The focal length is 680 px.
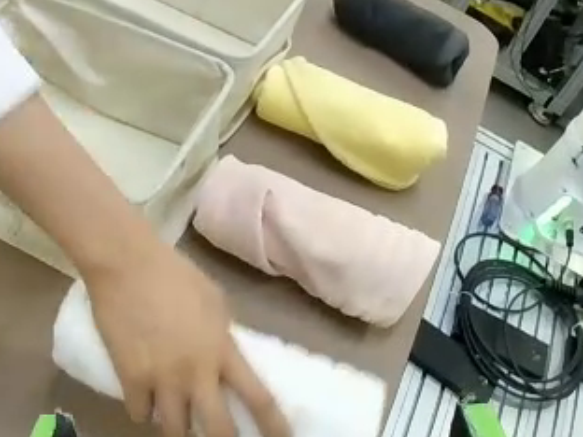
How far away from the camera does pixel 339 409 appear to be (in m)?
0.480

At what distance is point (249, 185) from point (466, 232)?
499 millimetres

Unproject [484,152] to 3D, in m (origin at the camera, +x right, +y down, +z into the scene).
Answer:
(0.344, -0.119, 1.166)

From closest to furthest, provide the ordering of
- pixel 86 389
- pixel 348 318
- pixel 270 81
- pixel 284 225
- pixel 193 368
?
pixel 193 368, pixel 86 389, pixel 284 225, pixel 348 318, pixel 270 81

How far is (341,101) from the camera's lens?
2.510ft

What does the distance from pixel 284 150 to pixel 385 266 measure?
8.71 inches

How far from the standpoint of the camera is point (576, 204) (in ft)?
3.333

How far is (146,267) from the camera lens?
0.443 m

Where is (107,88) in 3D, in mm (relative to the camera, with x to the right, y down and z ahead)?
(-201, -144, 716)

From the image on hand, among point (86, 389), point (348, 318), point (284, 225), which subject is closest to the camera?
point (86, 389)

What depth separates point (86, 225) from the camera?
17.23 inches

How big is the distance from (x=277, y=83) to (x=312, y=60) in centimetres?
17.3

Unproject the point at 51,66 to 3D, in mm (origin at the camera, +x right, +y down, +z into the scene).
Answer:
(-267, -173, 714)

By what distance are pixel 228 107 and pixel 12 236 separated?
259 millimetres

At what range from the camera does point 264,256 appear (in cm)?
64.7

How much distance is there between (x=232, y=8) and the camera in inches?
34.27

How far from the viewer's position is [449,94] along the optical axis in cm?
97.9

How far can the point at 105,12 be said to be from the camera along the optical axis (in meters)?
0.666

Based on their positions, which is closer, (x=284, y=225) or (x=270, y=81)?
(x=284, y=225)

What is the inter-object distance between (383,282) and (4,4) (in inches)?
19.43

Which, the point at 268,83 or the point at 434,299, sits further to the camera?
the point at 434,299

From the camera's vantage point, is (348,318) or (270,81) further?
(270,81)

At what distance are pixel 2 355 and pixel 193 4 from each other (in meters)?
0.545
